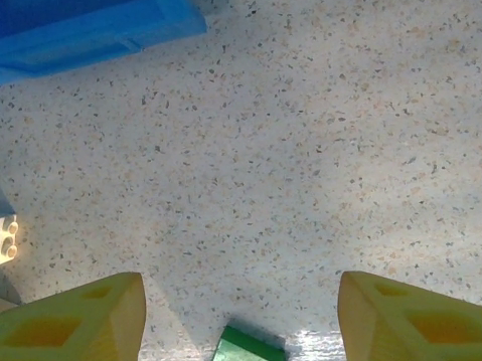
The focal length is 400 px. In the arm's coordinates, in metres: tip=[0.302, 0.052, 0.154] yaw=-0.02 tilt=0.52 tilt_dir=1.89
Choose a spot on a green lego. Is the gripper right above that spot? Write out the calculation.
Green lego: at (244, 358)
Where the gripper would land: (285, 210)
Error right in the image ≈ -0.024 m
Error up in the image ≈ -0.085 m
Image right, in the arm's axes = (cos(yaw), sin(yaw)) = (cos(-0.02), sin(-0.02)) = (1.000, -0.020)
Image up, in the arm's axes = (-sin(yaw), cos(yaw)) = (0.020, 1.000)
Move = error right × image right + error up × image up = -0.024 × (1.000, -0.020) + (-0.085) × (0.020, 1.000) = (-0.026, -0.085) m
Target = tip + move = (0.302, 0.052) + (-0.026, -0.085) = (0.276, -0.033) m
Distance to move = √((-0.026)² + (-0.085)²) = 0.089 m
Lined up (within 0.02 m)? 0.089 ≥ 0.02, so no
